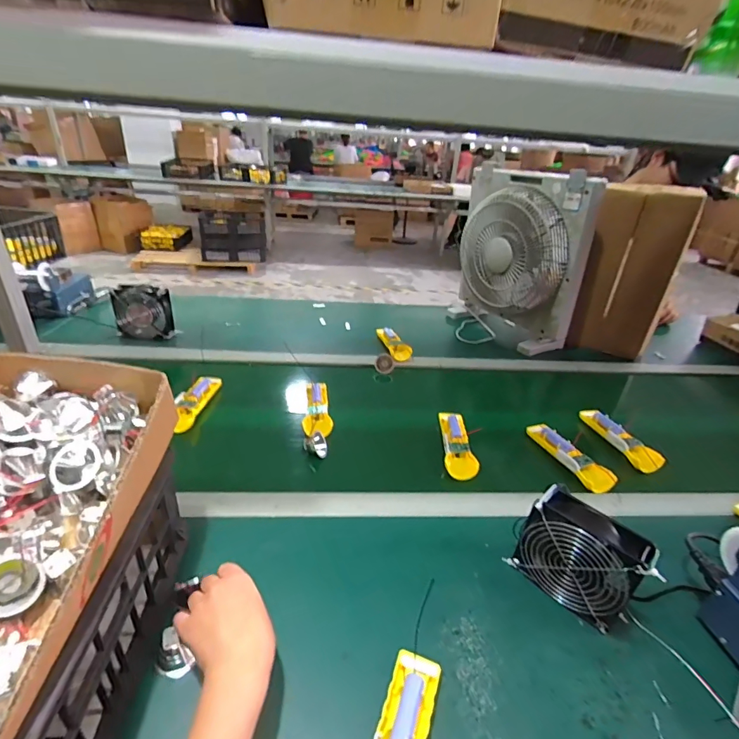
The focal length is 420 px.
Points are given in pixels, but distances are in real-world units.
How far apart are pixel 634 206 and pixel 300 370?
0.83m

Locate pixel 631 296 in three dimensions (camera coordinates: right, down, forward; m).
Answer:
(0.626, -0.175, 1.003)

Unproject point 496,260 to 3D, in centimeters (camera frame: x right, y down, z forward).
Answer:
(33.1, -28.5, 109.4)

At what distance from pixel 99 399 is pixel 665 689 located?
65.7 centimetres

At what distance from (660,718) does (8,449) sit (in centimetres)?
68.9

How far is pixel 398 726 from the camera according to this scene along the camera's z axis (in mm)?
368

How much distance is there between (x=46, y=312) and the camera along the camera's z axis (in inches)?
40.44

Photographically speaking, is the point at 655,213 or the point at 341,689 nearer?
the point at 341,689

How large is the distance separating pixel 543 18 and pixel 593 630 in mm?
630

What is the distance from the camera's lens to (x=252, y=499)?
1.987 feet

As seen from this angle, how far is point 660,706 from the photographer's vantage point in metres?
0.41

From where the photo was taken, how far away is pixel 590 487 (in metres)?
0.66

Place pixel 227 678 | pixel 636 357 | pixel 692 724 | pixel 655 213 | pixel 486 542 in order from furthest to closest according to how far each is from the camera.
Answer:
pixel 636 357
pixel 655 213
pixel 486 542
pixel 692 724
pixel 227 678

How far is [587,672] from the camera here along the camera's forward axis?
0.43m

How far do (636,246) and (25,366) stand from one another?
112.9 cm

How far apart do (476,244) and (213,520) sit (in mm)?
933

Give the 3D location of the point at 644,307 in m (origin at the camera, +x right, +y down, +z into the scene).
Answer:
(0.651, -0.148, 0.996)

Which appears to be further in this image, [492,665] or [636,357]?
[636,357]

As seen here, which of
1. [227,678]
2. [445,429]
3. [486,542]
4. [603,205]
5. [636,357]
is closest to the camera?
[227,678]

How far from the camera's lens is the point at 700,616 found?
0.49m

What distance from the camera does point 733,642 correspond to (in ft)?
1.47

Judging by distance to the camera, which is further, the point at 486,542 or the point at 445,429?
the point at 445,429

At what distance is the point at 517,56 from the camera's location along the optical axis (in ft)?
1.36
